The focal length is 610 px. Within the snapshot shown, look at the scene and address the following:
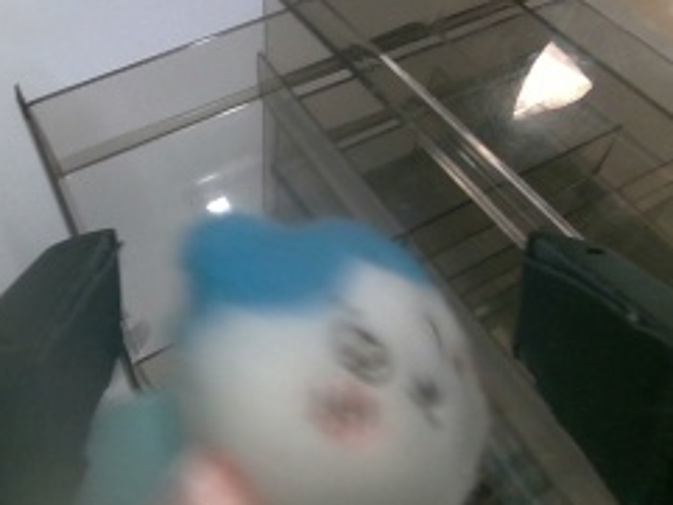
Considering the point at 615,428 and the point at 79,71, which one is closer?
the point at 615,428

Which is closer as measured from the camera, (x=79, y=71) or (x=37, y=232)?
(x=37, y=232)

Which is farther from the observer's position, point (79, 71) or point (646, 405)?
point (79, 71)

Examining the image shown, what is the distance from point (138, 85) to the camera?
0.506 feet

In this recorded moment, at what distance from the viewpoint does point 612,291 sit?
0.082m

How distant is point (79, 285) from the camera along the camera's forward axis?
0.251ft

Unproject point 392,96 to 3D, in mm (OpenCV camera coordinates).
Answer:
(12, -36, 139)

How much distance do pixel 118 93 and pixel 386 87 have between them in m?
0.070

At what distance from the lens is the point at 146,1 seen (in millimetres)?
327

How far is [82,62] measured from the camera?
29.3cm

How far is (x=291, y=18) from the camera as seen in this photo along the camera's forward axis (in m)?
0.160

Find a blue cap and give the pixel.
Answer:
(275, 263)

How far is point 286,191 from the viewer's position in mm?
213

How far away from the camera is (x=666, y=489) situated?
0.247 feet

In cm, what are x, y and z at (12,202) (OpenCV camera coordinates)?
(-13.6, -2.1, 23.9)

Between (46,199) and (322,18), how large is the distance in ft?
0.495

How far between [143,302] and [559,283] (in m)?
0.166

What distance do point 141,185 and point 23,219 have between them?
5.0 cm
